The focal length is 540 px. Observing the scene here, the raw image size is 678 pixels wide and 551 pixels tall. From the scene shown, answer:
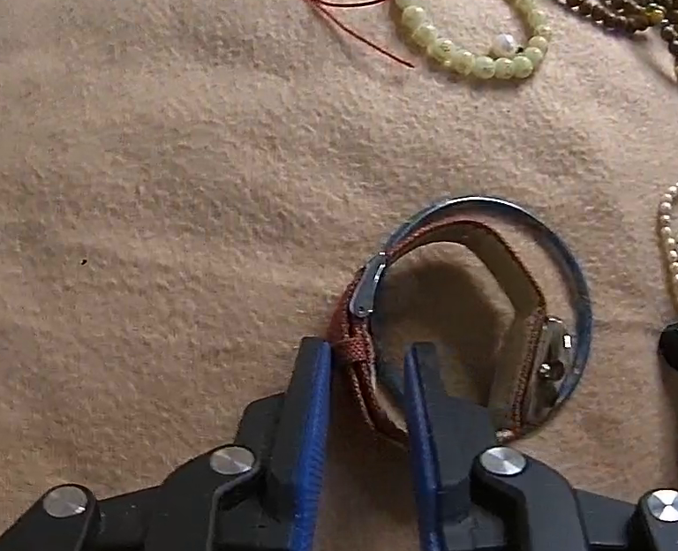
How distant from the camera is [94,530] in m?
0.069

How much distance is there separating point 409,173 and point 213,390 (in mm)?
80

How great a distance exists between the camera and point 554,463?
0.459ft

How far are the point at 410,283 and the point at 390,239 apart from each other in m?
0.014

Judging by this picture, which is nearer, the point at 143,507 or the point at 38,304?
the point at 143,507

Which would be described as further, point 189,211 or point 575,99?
point 575,99

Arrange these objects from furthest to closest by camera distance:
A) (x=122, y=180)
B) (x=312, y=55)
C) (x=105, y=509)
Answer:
(x=312, y=55)
(x=122, y=180)
(x=105, y=509)

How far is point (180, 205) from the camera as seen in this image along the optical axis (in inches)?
5.35

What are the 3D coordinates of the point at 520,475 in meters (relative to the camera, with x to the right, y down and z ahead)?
(0.027, 0.031, 0.077)

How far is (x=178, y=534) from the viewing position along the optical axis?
0.216ft

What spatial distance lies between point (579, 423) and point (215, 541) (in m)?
0.117

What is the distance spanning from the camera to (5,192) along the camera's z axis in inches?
4.92

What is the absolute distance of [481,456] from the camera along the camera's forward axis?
0.082 m

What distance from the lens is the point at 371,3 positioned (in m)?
0.154

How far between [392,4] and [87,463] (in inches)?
6.58

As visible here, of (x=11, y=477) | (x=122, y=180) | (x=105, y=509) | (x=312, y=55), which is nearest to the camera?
(x=105, y=509)

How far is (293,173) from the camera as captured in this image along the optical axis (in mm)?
145

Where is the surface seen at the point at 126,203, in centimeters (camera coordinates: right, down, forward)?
(-5.5, -1.8, 13.3)

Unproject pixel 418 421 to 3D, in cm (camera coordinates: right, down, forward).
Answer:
(1.4, 2.6, 9.4)

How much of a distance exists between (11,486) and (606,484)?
161 mm

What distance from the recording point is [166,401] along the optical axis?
0.123 metres

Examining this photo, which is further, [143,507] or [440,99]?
[440,99]

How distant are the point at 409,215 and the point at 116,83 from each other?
3.62 inches
